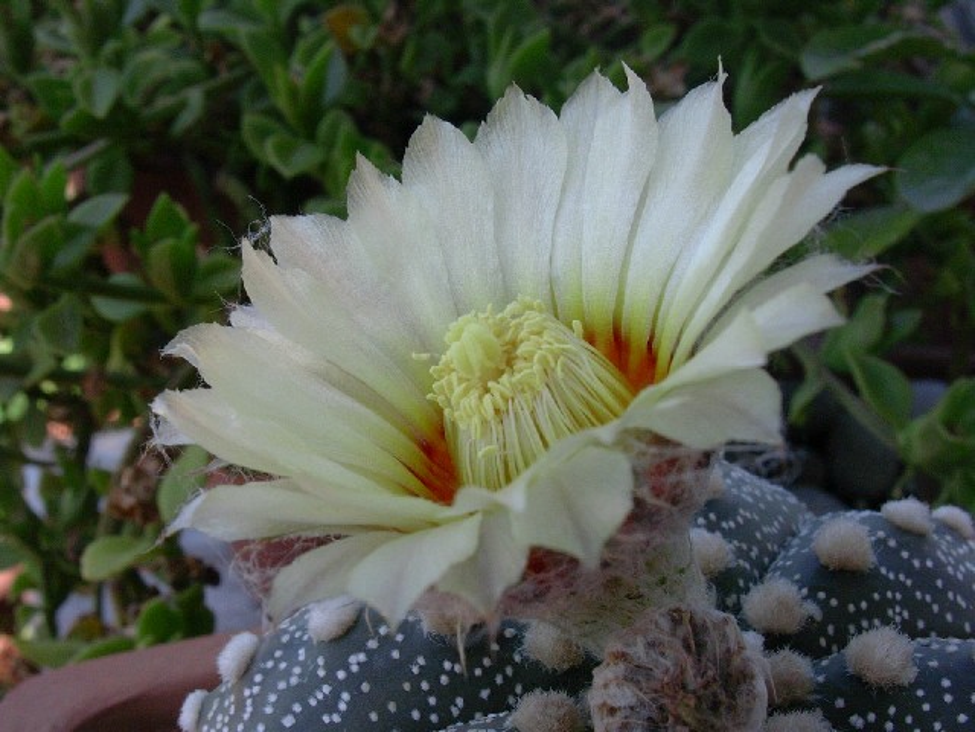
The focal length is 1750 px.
**Does the gap between the lens and the pale yellow petal located at (674, 205) exceed 11 centimeters? Answer yes or no.**
Yes

**what is distance of the surface at (616, 133) to the camera
Report lengths in cm. A rough figure will do.**
15

**Guess how far the surface at (569, 203) is from the lens. Report lengths in cm. A rough figure will do.**
16

**Estimate depth: the surface at (527, 432). Report lengths in cm. A rough figure will do.**
15

**Tell me how far into the scene the surface at (520, 162) sits, measured from the camera. Report lengths in cm. A rough figure will do.**
16

